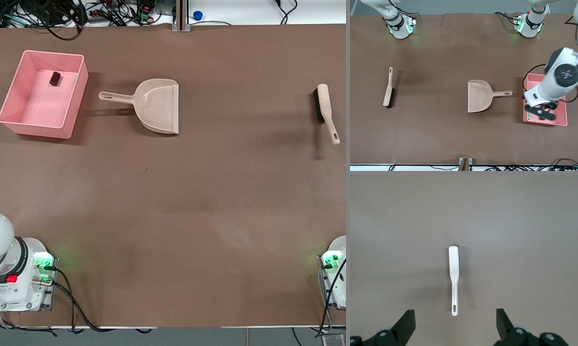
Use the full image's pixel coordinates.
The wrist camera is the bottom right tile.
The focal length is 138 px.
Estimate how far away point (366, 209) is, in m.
0.591
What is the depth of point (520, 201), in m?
0.568
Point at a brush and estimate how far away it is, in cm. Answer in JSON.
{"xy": [453, 271], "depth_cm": 57.0}
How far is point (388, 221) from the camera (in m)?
0.593
